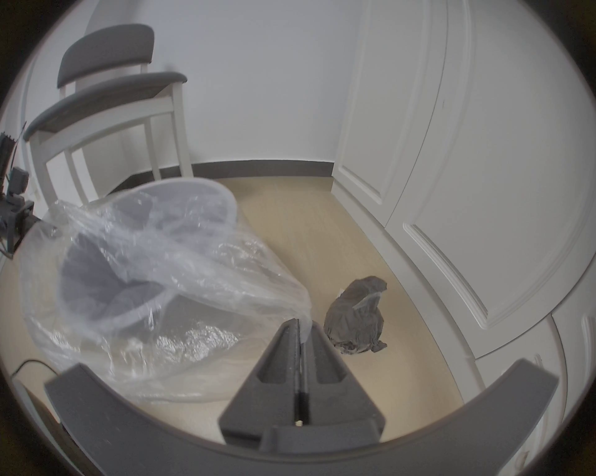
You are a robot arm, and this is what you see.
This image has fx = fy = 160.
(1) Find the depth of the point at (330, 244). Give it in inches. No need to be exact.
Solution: 19 inches
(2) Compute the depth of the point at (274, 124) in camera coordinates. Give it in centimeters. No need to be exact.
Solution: 66 centimeters
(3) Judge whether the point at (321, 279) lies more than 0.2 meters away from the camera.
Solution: yes
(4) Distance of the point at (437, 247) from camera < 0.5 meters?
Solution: yes
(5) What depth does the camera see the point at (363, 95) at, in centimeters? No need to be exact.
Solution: 41 centimeters
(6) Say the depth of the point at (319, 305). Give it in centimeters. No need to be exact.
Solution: 33 centimeters
